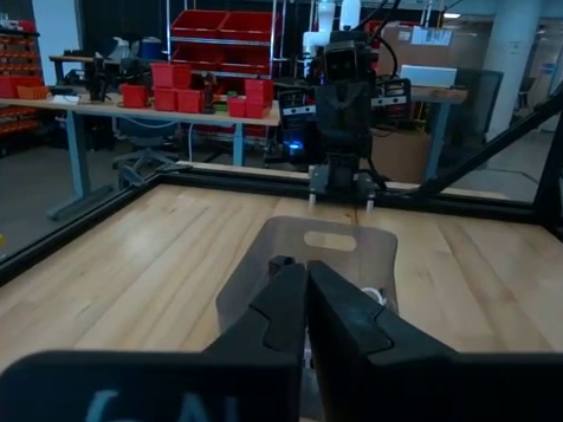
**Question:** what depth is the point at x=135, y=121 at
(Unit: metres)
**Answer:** I'd estimate 2.76 meters.

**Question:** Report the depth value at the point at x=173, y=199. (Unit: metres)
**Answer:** 0.71 meters.

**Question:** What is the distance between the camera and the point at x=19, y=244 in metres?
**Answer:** Around 2.35 meters.

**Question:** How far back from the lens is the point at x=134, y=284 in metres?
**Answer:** The camera is 0.44 meters from the point at x=134, y=284.

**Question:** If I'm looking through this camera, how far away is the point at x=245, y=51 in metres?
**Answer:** The camera is 3.62 meters from the point at x=245, y=51.

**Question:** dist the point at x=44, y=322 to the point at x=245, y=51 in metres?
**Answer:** The distance is about 3.64 meters.

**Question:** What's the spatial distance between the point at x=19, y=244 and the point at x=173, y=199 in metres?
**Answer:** 2.20 meters or so.

